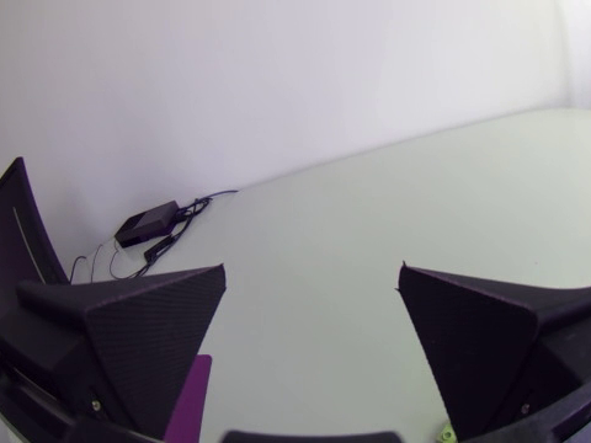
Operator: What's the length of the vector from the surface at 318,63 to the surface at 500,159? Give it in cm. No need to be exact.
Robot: 51
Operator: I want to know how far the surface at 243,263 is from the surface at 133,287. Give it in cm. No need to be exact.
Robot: 49
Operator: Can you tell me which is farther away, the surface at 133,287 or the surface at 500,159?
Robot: surface at 500,159
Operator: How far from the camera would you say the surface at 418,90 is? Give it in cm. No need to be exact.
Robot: 66
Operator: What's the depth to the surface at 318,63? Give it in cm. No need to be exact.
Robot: 63
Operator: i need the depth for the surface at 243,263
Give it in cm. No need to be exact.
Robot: 55
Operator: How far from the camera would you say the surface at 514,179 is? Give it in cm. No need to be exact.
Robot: 43
